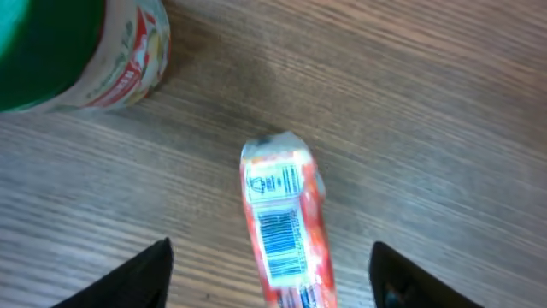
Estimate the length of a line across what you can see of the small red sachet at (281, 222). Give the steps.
Real size ≈ 2.4 cm
Edges: (247, 227), (322, 218)
Size in the image = √((322 - 247)² + (227 - 218)²) = 76 px
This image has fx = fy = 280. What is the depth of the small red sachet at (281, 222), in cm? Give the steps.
Depth = focal length × real size / size in the image = 280 × 2.4 / 76 = 8.8 cm
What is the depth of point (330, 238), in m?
0.153
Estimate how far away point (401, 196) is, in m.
0.150
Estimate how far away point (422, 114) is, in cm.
14.2
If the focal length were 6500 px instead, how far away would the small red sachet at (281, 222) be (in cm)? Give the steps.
Depth = focal length × real size / size in the image = 6500 × 2.4 / 76 = 205.3 cm
